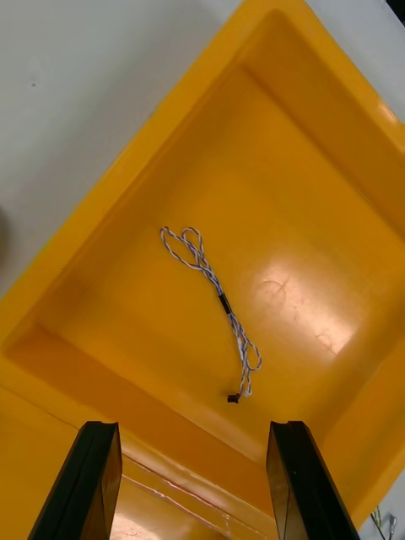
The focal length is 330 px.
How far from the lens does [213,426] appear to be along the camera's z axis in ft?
1.017

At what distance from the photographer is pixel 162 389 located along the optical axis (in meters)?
0.294

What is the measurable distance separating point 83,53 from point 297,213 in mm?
213

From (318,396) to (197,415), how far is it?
12.4 cm

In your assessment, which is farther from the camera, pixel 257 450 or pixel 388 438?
pixel 257 450

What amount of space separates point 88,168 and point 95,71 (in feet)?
0.236

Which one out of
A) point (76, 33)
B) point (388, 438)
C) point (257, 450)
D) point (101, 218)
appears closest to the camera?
point (101, 218)

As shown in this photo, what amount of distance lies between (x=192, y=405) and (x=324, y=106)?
274 millimetres

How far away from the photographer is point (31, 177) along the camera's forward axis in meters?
0.249

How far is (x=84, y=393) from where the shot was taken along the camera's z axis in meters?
0.229

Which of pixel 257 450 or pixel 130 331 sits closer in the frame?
pixel 130 331

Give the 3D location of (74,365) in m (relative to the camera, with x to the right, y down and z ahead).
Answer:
(-0.091, 0.073, 0.250)

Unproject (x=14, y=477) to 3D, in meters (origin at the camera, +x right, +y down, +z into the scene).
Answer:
(-0.151, 0.175, 0.276)

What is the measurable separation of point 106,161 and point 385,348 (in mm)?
322

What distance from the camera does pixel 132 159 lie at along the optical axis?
202 millimetres

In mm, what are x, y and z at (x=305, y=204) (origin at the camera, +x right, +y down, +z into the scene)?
(99, -59, 300)

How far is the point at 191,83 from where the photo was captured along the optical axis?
202mm

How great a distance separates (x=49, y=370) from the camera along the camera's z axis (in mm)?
222

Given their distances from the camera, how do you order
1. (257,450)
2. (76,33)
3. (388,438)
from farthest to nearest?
(257,450), (388,438), (76,33)

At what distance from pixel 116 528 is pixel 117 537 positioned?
0.010 metres

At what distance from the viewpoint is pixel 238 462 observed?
0.301m

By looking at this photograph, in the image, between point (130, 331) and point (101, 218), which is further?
point (130, 331)

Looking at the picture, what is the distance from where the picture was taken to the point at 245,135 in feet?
0.916
